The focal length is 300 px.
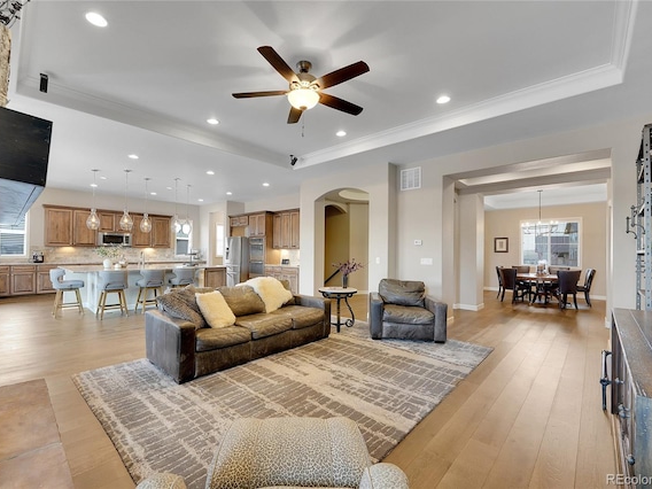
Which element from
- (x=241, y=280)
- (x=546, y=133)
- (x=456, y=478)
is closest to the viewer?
(x=456, y=478)

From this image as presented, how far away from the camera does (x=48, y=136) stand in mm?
1001

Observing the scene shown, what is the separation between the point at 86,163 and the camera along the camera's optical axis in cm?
576

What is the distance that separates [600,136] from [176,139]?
18.9 ft

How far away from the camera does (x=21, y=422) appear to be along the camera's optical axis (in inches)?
58.6

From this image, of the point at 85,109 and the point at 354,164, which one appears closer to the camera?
the point at 85,109

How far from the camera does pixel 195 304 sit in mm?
3441

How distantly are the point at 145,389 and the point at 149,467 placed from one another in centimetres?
116

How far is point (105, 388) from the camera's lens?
2754 millimetres

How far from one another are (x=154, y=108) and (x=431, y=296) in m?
5.10

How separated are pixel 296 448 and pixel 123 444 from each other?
5.45ft

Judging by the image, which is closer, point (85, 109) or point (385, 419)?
point (385, 419)

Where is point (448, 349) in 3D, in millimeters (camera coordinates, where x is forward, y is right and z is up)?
(4036, 1581, -1368)

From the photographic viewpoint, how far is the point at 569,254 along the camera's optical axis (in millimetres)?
9307

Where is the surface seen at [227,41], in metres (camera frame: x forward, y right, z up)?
(2.67, -0.88, 1.80)

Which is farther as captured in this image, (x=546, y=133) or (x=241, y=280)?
(x=241, y=280)

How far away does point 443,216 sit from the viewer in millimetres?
5415

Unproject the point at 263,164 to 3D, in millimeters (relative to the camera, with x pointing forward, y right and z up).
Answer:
(5827, -1219, 1539)

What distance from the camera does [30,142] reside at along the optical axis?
37.2 inches

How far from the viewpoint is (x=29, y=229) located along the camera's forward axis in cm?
786

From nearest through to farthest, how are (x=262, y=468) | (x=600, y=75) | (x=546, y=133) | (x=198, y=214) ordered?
(x=262, y=468), (x=600, y=75), (x=546, y=133), (x=198, y=214)

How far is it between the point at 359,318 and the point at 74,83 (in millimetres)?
5350

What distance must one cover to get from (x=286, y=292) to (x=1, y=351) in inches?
142
